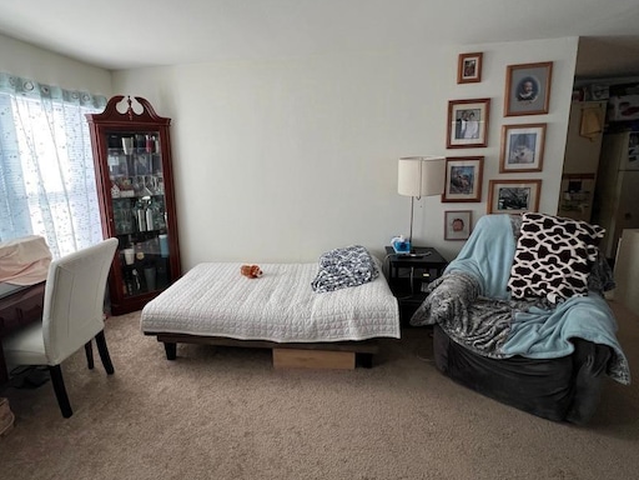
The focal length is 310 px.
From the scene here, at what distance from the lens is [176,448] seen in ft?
5.28

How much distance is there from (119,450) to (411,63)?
3362mm

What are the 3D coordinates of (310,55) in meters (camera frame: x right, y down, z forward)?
(-0.10, -1.68, 2.69)

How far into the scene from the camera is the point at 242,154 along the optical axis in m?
2.95

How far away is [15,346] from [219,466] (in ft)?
4.29

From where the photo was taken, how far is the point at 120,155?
8.72ft

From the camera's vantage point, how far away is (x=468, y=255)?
2568 mm

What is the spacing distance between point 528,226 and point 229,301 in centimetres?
224

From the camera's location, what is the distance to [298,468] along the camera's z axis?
1.55 metres

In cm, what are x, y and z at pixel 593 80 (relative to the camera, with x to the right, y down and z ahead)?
(326, -195, 396)

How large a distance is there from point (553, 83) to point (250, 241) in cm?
298

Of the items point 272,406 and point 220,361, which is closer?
point 272,406

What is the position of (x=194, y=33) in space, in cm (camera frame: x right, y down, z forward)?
(-92, -150, 205)

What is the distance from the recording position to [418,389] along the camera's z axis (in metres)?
2.08

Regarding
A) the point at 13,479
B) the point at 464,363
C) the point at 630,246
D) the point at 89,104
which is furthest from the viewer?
the point at 630,246

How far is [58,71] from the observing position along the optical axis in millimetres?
2294

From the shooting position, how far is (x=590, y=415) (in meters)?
1.80

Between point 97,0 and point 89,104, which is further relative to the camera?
point 89,104

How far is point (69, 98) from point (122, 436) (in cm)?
260

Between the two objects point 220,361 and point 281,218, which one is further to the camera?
point 281,218

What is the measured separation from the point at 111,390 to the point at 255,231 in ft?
5.70

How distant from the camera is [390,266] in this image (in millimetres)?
2750

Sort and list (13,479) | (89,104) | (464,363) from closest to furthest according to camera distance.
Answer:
1. (13,479)
2. (464,363)
3. (89,104)
